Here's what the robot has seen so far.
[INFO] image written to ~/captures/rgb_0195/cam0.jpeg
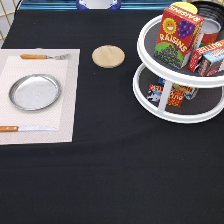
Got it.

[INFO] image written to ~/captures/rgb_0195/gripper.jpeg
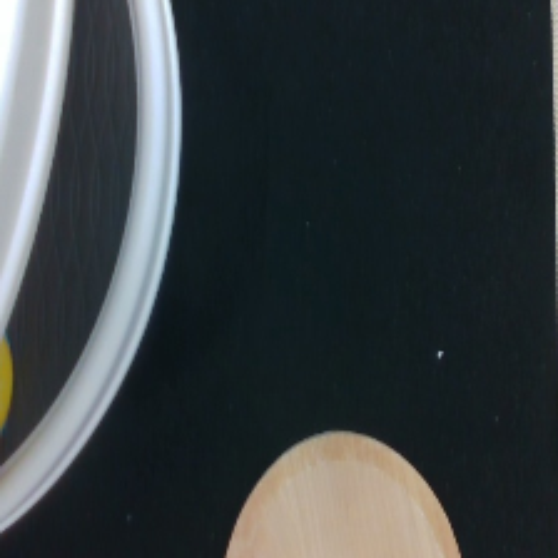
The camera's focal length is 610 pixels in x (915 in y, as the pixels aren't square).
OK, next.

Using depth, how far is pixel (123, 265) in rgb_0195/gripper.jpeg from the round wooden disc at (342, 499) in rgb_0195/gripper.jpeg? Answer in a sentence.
Pixel (123, 265) in rgb_0195/gripper.jpeg and the round wooden disc at (342, 499) in rgb_0195/gripper.jpeg sit about 134 millimetres from each other.
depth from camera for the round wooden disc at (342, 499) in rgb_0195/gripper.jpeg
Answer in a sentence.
The distance from the camera to the round wooden disc at (342, 499) in rgb_0195/gripper.jpeg is 310 millimetres.
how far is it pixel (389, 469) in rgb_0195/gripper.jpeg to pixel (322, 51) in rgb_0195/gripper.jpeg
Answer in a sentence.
The estimated distance from pixel (322, 51) in rgb_0195/gripper.jpeg to pixel (389, 469) in rgb_0195/gripper.jpeg is 152 millimetres.
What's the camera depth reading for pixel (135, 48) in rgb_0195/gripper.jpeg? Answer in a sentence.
The photo places pixel (135, 48) in rgb_0195/gripper.jpeg at a depth of 301 millimetres.
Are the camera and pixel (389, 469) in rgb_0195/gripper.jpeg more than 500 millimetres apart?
Nope
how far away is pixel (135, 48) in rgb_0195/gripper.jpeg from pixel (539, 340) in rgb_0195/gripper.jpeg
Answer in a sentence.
The estimated distance from pixel (135, 48) in rgb_0195/gripper.jpeg to pixel (539, 340) in rgb_0195/gripper.jpeg is 231 millimetres.
